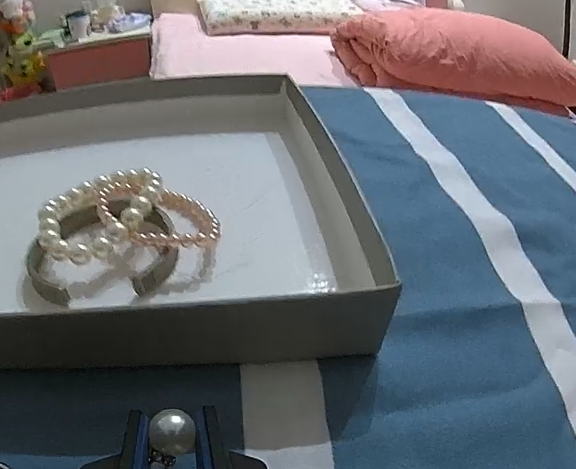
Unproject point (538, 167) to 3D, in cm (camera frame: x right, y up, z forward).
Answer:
(19.7, 5.8, 30.7)

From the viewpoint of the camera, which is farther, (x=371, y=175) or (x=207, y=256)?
(x=371, y=175)

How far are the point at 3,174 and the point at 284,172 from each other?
0.178 m

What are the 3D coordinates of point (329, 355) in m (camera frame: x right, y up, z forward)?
(0.016, -0.041, 0.154)

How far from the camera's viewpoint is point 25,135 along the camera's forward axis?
271 mm

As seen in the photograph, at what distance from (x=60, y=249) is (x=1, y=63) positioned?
2.160 meters

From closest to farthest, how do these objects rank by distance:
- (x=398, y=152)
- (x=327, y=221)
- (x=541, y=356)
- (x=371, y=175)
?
(x=541, y=356)
(x=327, y=221)
(x=371, y=175)
(x=398, y=152)

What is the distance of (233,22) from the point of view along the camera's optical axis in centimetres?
160.2

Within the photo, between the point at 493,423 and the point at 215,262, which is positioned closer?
the point at 493,423

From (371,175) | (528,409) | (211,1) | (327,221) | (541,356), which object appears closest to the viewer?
(528,409)

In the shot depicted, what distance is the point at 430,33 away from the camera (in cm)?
106.5

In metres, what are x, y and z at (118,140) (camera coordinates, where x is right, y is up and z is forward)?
(-0.108, 0.065, 0.278)

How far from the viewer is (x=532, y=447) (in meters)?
0.134

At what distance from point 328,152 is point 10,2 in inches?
79.69

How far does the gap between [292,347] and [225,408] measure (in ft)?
0.099

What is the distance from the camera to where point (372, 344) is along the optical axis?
0.154m

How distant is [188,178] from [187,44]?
1456mm

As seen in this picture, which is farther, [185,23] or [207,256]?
[185,23]

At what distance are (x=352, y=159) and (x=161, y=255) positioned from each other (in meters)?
0.145

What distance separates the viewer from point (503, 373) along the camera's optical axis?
0.520ft

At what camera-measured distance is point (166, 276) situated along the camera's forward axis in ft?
0.586

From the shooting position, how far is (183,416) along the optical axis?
11.1 cm

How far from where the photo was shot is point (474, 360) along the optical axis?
162 millimetres
